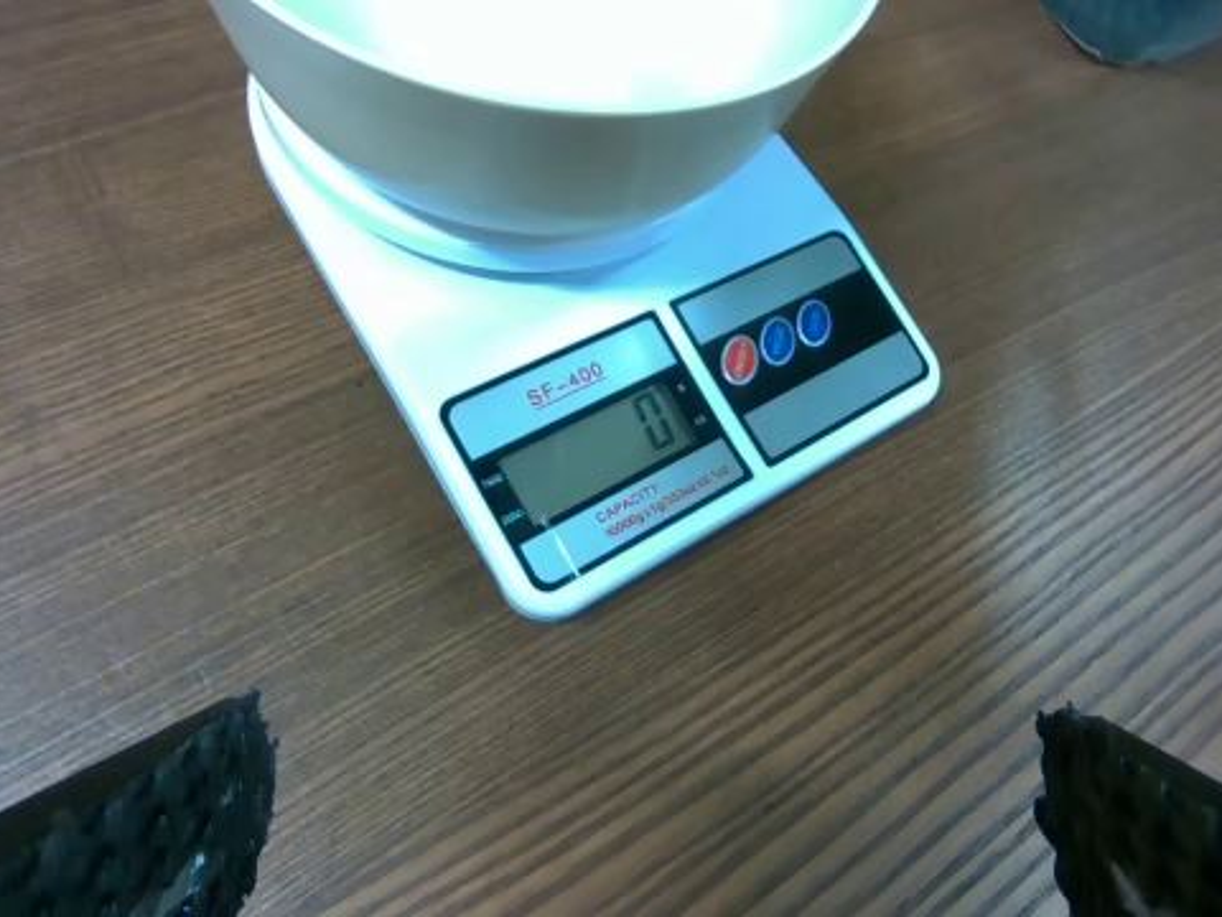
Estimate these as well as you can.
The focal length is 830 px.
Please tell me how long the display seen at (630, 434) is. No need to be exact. about 0.05 metres
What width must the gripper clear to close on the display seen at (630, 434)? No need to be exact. about 0.02 metres
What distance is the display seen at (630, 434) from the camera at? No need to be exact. about 0.22 metres
